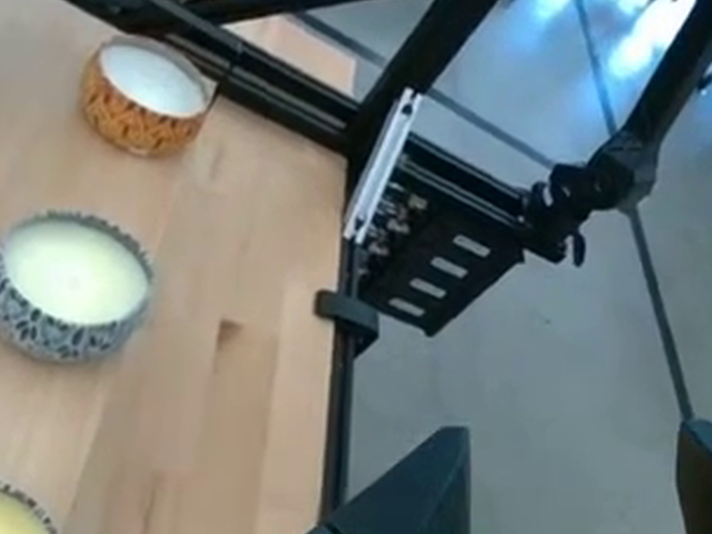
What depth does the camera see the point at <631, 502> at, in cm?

202.9

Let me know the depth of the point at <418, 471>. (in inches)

3.4

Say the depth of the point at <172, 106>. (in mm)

434

